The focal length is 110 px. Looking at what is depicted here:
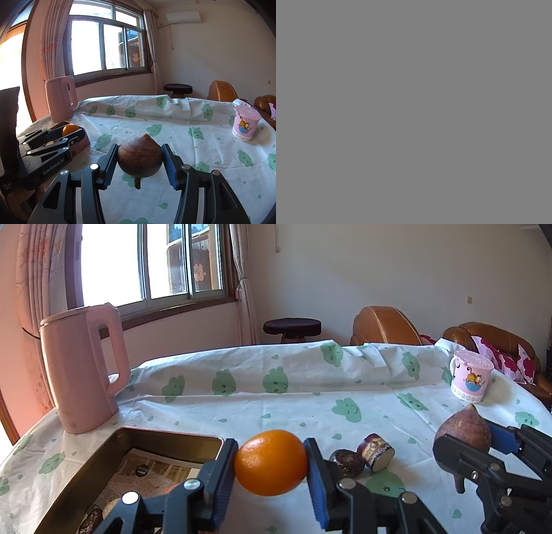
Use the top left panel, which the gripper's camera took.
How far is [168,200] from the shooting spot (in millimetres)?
122

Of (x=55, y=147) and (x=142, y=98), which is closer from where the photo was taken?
(x=55, y=147)

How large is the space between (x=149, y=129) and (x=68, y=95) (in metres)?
0.432

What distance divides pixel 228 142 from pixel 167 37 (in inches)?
104.66

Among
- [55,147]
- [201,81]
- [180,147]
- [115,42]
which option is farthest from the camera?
[201,81]

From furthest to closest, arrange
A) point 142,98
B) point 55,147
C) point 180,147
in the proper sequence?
1. point 142,98
2. point 180,147
3. point 55,147

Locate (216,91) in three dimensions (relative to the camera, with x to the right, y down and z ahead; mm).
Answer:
(955, -343, 1025)

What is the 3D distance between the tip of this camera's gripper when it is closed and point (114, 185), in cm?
9.7

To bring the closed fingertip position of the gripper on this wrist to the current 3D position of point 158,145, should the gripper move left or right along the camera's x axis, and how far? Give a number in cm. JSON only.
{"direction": "right", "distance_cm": 1.8}

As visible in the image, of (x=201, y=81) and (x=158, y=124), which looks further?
(x=201, y=81)

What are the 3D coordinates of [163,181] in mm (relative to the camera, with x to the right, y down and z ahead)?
(43, 109, 158)

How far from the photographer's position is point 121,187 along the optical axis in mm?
153

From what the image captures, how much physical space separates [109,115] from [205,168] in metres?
0.380

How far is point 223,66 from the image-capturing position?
149.6 centimetres

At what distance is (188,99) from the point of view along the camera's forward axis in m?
0.371

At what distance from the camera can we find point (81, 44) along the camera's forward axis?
1.005 metres

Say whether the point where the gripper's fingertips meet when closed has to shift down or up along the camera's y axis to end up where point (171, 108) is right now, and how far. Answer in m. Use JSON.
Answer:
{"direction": "up", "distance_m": 0.071}

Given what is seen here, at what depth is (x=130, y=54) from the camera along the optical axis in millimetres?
1800

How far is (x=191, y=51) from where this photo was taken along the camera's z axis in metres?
1.785

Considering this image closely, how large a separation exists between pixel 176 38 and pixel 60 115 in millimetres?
2631

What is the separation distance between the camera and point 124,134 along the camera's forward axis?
30.3 cm

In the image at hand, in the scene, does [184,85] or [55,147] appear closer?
[55,147]

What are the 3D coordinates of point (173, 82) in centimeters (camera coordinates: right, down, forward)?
(82.6, -86.1, 232.7)

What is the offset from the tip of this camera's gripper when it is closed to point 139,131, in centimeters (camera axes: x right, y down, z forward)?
(0.1, 0.2, 18.2)

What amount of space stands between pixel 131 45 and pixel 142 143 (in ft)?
7.371

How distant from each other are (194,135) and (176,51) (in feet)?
8.005

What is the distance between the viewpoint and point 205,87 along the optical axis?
1942 millimetres
